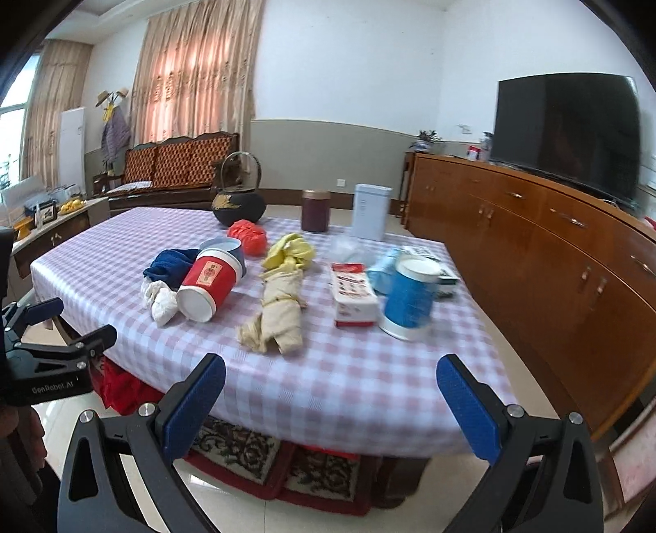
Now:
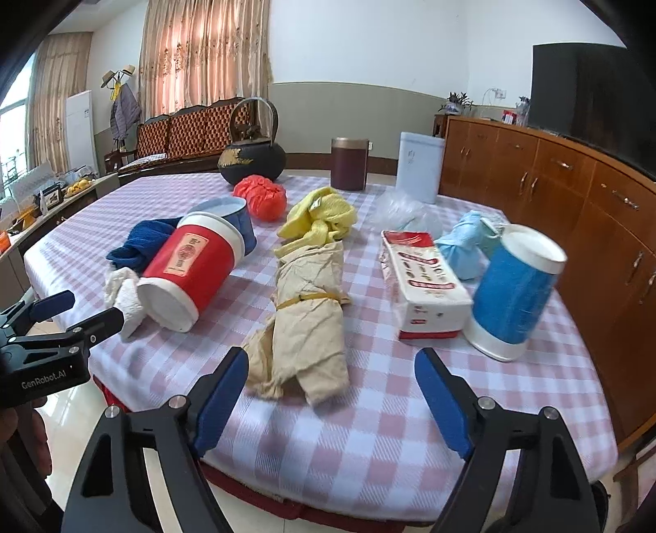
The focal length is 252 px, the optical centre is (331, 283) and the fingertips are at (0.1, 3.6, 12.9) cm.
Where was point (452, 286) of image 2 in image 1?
[368, 295]
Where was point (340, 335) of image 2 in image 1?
[298, 318]
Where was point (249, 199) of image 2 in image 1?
[241, 240]
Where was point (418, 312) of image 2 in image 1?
[344, 308]
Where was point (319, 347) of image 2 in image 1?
[286, 323]
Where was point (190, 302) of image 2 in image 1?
[213, 302]
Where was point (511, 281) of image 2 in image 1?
[401, 288]
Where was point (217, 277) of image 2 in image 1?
[227, 289]
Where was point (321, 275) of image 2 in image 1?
[288, 287]
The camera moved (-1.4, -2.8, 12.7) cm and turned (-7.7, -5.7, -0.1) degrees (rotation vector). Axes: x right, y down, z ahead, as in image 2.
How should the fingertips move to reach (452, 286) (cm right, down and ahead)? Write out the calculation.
Match in image 1: (368, 295)
Lens distortion: too large to triangulate
Depth: about 16.7 cm
Right of the camera: about 8.8 cm
Down from the camera: about 0.3 cm
Offset = (right, down, depth) - fingertips = (8.8, 0.3, 16.7) - (0.1, 3.6, 12.9) = (8.7, -3.3, 3.8) cm
Would closing now pinch that exact spot? no
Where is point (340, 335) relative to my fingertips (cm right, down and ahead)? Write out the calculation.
Match in image 1: (298, 318)
Lens distortion: small
With the camera's turn undone = (298, 318) rotated by (7.7, 5.7, 0.1) degrees = (323, 284)
Shift in y = 284 - 335 = -51 px
Pixels from centre = 284 - 283 = 1 px
Depth = (focal length * move down - pixels from centre * move ahead) / shift = (252 * (-2.8) - 1 * 12.7) / (-51) = (-705.6 - 12.7) / (-51) = -718.3 / (-51) = 14.1 cm
Right of the camera = (x - centre x) * depth / focal length = (340 - 331) * 14.1 / 252 = 0.5 cm
Down from the camera = (y - centre y) * depth / focal length = (335 - 283) * 14.1 / 252 = 2.9 cm
Offset = (right, down, depth) - fingertips = (0.5, 2.9, 14.1) - (0.1, 3.6, 12.9) = (0.4, -0.7, 1.2) cm
Would closing now pinch that exact spot? maybe
